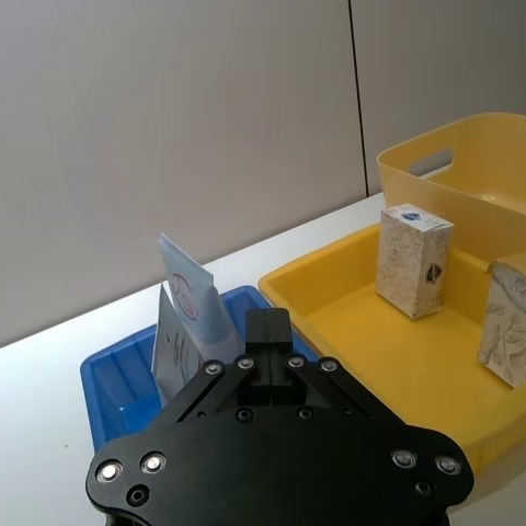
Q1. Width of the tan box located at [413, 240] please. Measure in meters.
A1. Approximately 0.065 m.

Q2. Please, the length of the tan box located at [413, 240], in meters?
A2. Approximately 0.105 m.

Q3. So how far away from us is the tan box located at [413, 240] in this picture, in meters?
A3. Approximately 0.396 m.

